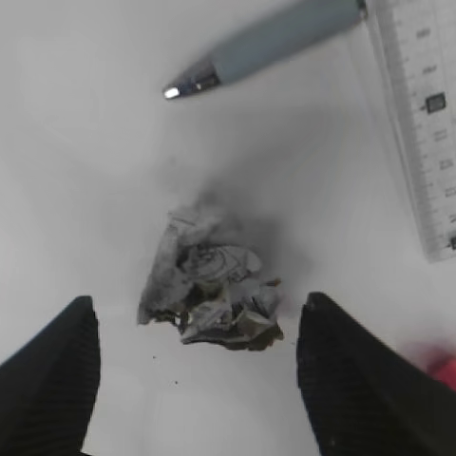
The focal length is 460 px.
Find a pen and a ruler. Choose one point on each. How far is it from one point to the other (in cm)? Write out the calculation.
Pen: at (311, 21), depth ≈ 11.9 cm
Ruler: at (438, 47), depth ≈ 12.4 cm
Difference in the image plane ≈ 3.5 cm
Depth difference = 12.4 − 11.9 = 0.5 cm
Distance = √(difference in the image plane² + depth difference²) = √(3.5² + 0.5²) = 3.5 cm
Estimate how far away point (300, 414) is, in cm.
18.7
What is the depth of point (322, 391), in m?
0.100
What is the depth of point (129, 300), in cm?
17.0
